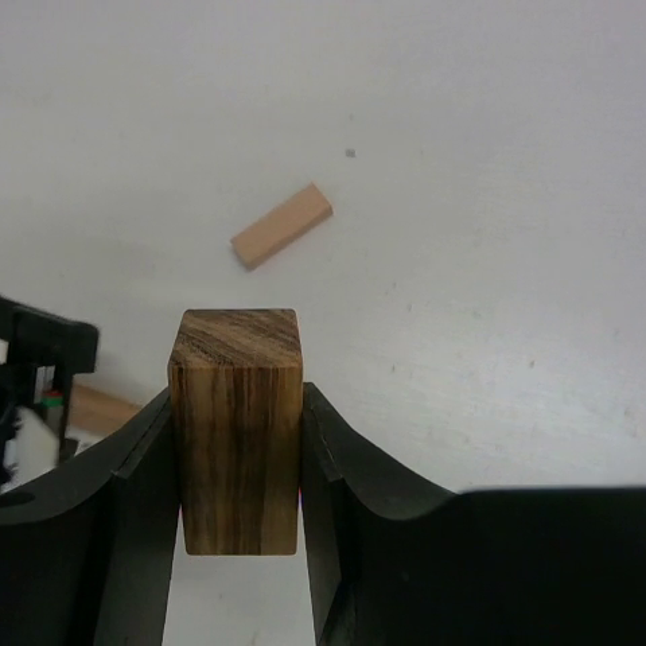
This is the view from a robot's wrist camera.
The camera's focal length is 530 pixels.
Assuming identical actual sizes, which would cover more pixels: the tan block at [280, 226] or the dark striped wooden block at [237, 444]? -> The dark striped wooden block
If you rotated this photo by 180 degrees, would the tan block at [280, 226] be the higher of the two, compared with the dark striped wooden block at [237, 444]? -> No
